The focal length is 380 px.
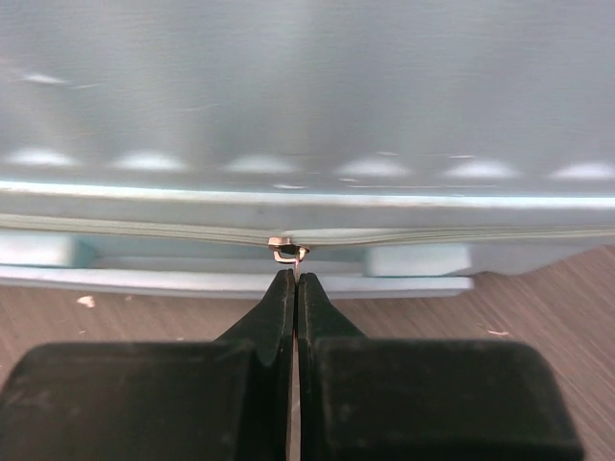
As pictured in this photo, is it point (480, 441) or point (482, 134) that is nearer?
point (480, 441)

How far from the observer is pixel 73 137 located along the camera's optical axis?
0.296ft

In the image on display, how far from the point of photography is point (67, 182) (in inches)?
4.14

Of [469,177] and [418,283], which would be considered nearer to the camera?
[469,177]

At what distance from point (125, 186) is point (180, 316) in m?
0.16

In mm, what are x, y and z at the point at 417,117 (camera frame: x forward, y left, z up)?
(84, -26, 26)

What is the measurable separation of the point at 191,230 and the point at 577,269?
0.895ft

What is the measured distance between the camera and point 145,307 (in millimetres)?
246

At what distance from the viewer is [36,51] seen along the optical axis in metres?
0.07

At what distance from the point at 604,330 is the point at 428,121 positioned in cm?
25.9

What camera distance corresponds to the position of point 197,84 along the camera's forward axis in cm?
7.8

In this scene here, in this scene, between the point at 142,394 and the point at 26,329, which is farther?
the point at 26,329

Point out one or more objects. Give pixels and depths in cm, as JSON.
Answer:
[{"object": "luggage", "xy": [307, 96], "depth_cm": 8.0}]

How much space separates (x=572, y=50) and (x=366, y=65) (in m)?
0.04

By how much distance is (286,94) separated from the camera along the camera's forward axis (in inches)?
3.13

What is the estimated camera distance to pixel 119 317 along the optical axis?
244mm

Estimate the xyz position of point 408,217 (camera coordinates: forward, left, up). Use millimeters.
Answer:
(117, -33, 5)

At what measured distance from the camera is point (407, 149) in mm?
93
